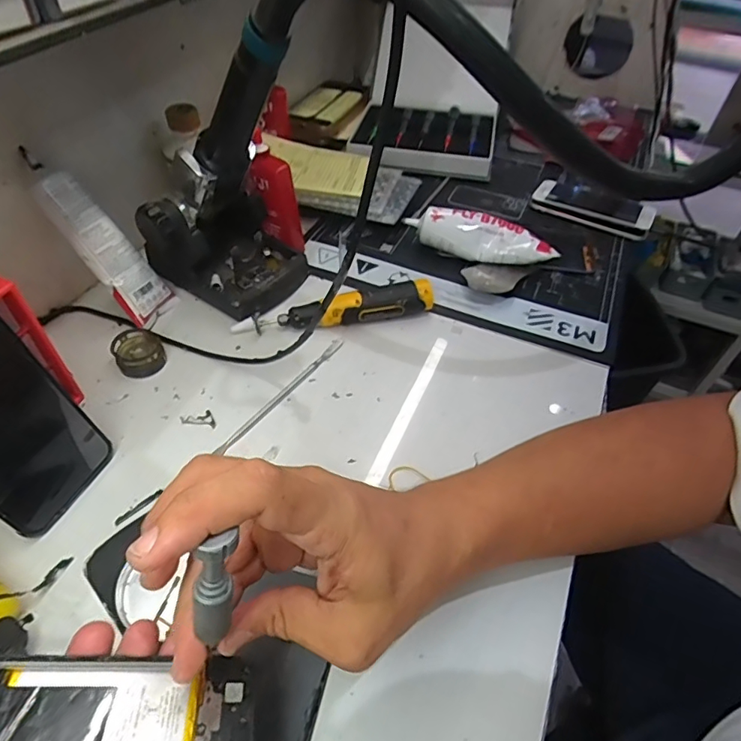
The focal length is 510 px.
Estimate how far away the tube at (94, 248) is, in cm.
43.5
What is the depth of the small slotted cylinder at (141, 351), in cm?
43.4
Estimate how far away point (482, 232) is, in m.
0.516
